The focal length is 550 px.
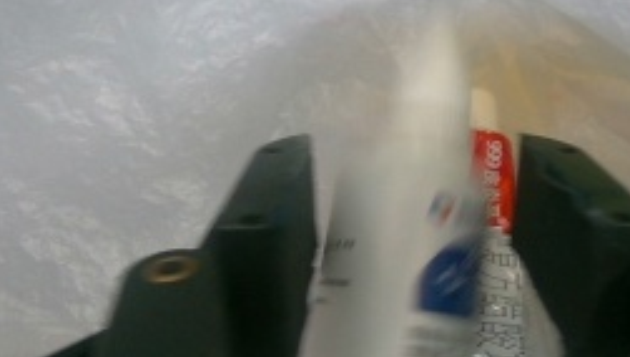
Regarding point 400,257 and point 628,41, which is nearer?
point 400,257

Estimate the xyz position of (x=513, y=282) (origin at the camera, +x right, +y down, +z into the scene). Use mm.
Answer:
(36, 19, 95)

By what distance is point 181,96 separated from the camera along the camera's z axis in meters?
0.167

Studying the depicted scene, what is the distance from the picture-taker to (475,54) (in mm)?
177

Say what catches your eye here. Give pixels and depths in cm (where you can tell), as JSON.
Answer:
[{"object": "thin red-and-white tube", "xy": [490, 184]}, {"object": "small white bottle", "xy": [402, 280], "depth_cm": 7.9}]

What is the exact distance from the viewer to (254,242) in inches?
2.99

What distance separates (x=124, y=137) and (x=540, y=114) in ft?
0.397

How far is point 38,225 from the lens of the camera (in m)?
0.144

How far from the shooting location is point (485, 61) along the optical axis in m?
0.174

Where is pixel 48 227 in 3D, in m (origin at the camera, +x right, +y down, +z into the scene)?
(-0.065, 0.012, 0.144)

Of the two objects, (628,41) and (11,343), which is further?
(628,41)

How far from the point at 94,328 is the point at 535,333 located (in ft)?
0.329

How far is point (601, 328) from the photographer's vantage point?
6.7 cm

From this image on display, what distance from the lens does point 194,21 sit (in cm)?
18.6

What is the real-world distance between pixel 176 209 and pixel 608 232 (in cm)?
10.7

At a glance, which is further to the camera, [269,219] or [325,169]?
[325,169]

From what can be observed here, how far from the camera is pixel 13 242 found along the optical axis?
142 mm

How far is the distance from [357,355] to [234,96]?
0.339ft
